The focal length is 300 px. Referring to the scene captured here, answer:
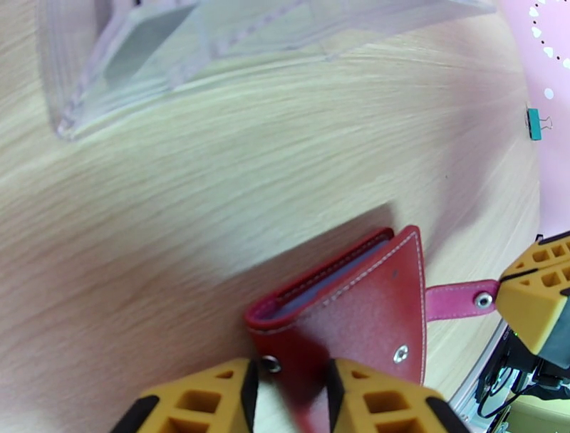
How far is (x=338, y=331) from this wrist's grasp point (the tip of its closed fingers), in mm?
19

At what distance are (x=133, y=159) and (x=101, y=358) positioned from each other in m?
0.057

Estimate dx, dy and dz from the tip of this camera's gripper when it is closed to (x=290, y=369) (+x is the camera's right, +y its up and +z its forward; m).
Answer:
(-0.001, 0.003, -0.005)

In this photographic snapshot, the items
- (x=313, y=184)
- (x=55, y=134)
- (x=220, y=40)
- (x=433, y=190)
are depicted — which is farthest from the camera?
(x=433, y=190)

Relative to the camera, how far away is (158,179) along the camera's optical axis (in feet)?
0.239

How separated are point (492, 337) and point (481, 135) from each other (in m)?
0.250

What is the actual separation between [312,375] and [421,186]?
0.334 ft

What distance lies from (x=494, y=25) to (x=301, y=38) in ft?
1.206

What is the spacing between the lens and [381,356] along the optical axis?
0.349 feet

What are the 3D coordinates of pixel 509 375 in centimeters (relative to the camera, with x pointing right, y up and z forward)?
(34.1, -23.3, 30.4)

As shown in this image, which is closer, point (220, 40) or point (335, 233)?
point (220, 40)

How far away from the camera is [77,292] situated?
6.2 cm

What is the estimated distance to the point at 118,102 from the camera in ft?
0.209

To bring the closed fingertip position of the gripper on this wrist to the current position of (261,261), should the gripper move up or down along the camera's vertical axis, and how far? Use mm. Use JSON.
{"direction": "up", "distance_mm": 37}

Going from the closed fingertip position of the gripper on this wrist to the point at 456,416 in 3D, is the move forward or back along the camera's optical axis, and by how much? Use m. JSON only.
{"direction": "back", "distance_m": 0.039}

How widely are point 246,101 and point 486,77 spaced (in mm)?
243

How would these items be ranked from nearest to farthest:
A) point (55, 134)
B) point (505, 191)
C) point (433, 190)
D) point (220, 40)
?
point (55, 134) < point (220, 40) < point (433, 190) < point (505, 191)

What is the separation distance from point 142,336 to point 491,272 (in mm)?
274

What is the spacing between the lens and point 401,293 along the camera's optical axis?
108mm

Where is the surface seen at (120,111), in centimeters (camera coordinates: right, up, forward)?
(-4.3, 2.9, 6.4)

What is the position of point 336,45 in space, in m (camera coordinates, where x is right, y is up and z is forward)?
(0.019, 0.069, 0.100)

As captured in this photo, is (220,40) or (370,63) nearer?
(220,40)

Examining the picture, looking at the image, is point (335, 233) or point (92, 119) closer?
point (92, 119)

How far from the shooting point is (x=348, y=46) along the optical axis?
10.4cm

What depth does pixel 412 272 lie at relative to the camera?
11.1 cm

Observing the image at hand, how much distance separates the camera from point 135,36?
2.44 inches

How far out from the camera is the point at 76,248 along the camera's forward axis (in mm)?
62
